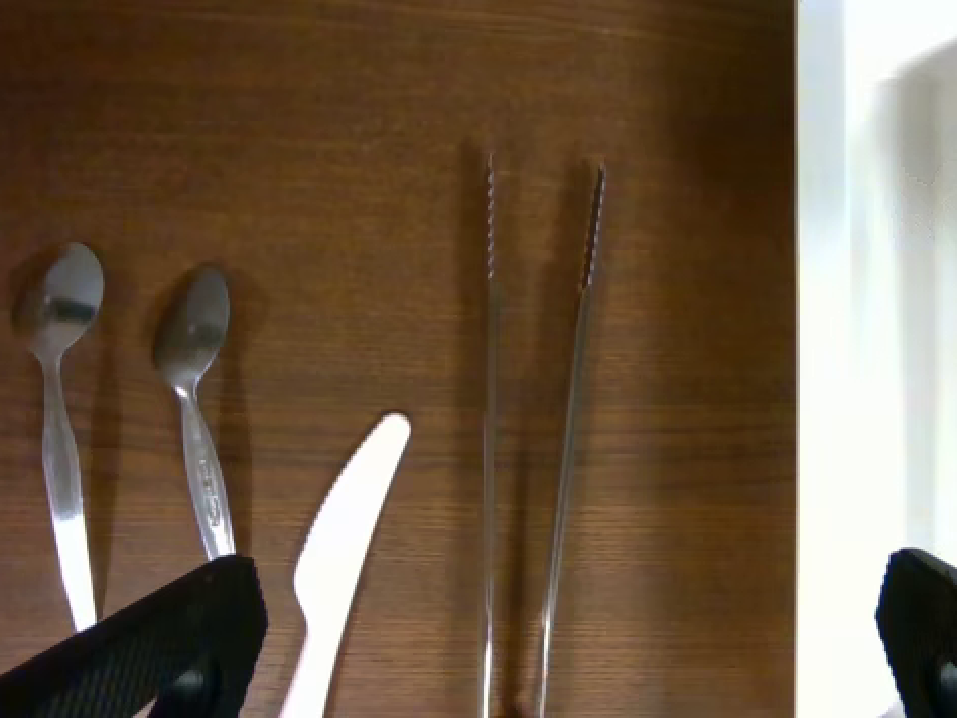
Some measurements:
> How should I move, left or right, to get my gripper in line with the metal spoon seen at (196, 323)?
Left
> Along the approach direction, how far is the white knife seen at (329, 565) past the fingertips? In cm, please.
10.9 centimetres
> what's the side-to-side gap from the fingers to the thin shiny metal utensil seen at (57, 307)
In cm, please.
18.3 centimetres left
> From the jaws, how far left or right is the white knife seen at (329, 565)? In cm, please.
8.9 centimetres left
